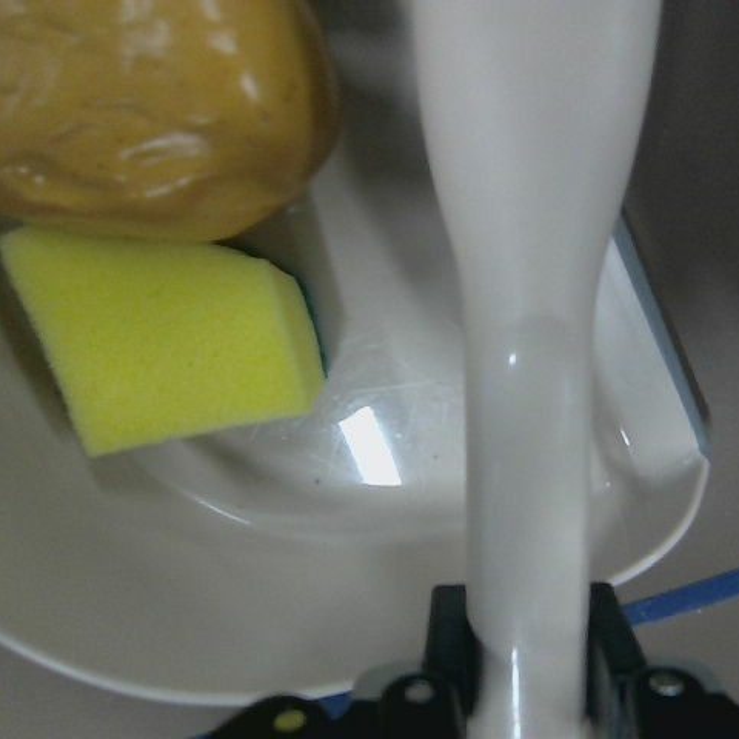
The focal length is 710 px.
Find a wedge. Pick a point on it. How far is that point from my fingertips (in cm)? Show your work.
Where the fingertips would meet: at (523, 632), depth ≈ 16.0 cm
Wedge: at (174, 345), depth ≈ 15.4 cm
Forward = object depth - fingertip depth = 15.4 - 16.0 = -0.6 cm
Right of the fingertips ≈ -7.6 cm
Down from the fingertips ≈ -6.4 cm
Distance = √(forward² + right² + down²) = √((-0.6)² + (-7.6)² + (-6.4)²) = 10.0 cm
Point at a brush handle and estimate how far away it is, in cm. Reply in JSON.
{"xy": [528, 307], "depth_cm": 12.4}
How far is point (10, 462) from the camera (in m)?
0.152
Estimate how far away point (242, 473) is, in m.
0.216
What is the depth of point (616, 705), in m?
0.122
